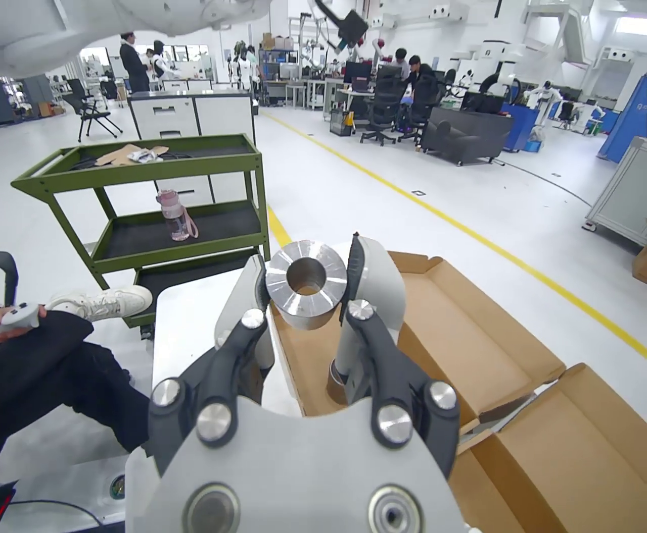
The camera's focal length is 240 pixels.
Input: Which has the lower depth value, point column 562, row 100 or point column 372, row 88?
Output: Point column 372, row 88
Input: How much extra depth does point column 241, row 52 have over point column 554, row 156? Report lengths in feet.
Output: 3.7 feet
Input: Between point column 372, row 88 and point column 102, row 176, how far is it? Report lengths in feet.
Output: 13.2 feet
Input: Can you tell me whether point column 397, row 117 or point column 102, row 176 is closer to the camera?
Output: Point column 102, row 176
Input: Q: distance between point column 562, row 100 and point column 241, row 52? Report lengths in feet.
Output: 21.6 feet
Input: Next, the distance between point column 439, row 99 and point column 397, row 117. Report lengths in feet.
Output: 2.1 feet
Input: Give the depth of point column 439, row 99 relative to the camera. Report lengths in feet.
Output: 10.7 feet
